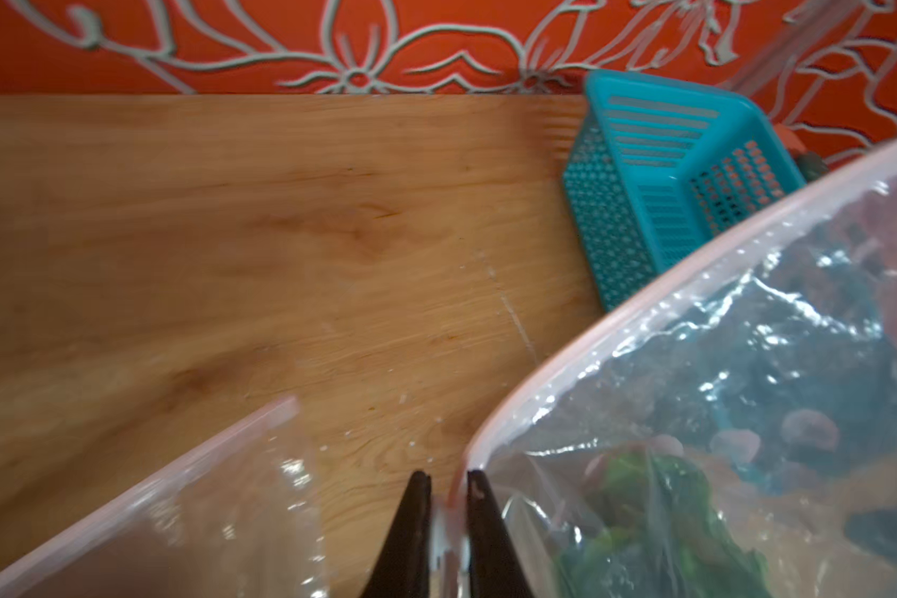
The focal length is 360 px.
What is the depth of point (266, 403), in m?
0.252
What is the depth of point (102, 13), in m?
0.256
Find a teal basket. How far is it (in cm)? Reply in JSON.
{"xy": [680, 160], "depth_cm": 46.7}
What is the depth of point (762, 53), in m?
0.599
